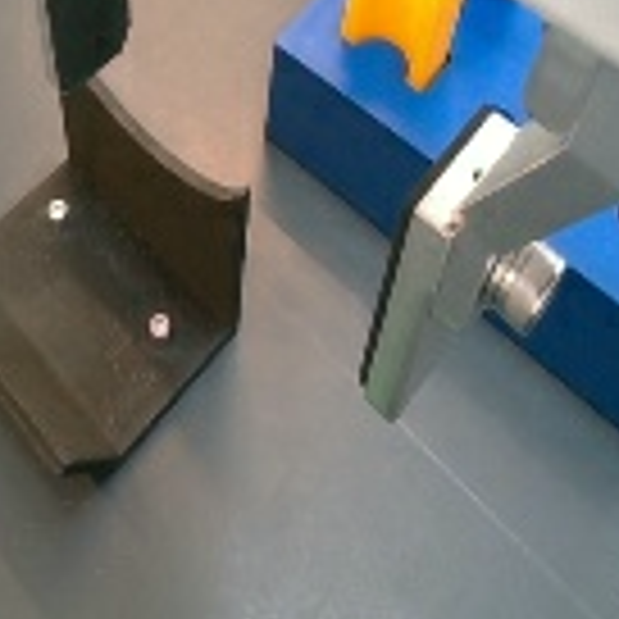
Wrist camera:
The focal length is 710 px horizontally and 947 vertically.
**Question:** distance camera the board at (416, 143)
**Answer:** about 345 millimetres

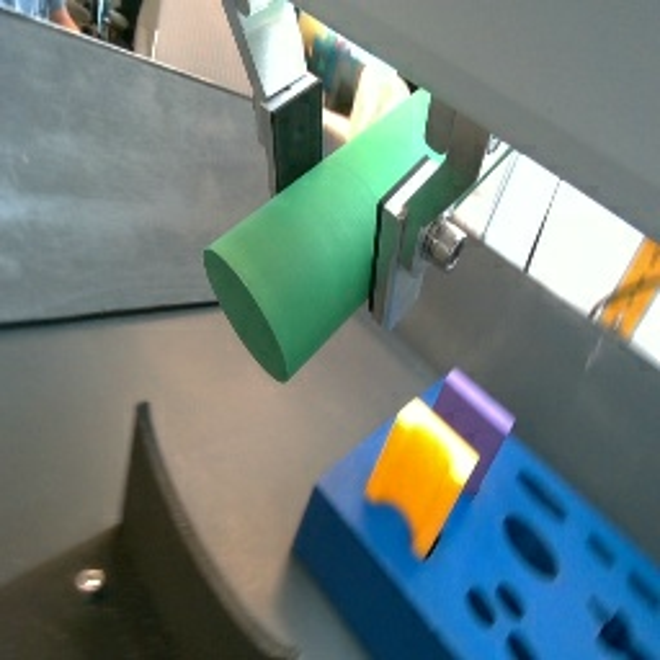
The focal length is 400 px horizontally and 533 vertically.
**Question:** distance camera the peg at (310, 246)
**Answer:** about 116 millimetres

